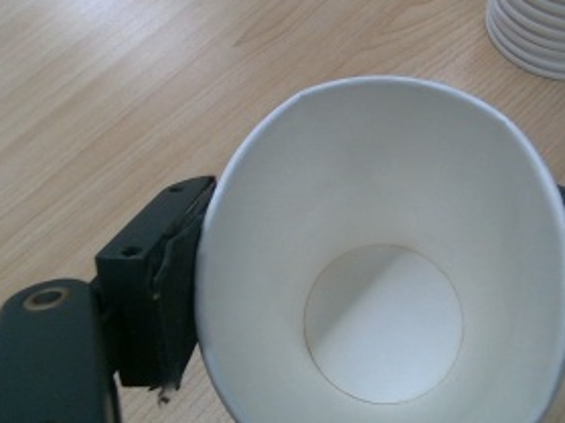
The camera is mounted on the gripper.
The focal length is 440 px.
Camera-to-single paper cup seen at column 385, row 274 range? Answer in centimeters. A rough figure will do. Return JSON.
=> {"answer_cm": 14}
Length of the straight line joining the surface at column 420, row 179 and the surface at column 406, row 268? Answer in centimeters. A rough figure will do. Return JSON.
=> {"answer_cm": 4}
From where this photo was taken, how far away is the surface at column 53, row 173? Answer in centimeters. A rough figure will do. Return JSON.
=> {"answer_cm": 22}
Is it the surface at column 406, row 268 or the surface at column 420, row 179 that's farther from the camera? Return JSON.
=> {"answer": "surface at column 406, row 268"}
